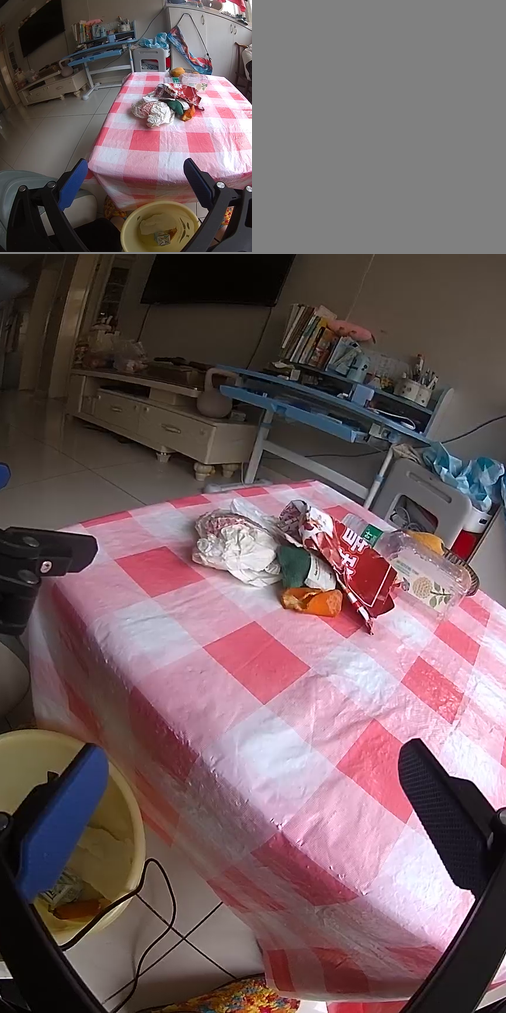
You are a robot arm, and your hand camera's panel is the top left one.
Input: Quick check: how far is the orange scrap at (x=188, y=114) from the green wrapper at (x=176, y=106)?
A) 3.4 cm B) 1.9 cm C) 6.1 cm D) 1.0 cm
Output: A
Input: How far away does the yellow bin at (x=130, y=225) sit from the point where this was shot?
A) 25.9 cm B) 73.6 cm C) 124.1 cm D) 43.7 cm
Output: A
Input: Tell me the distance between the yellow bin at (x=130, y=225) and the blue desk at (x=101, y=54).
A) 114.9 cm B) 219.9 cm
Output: A
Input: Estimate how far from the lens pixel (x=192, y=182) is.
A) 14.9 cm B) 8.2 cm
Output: B
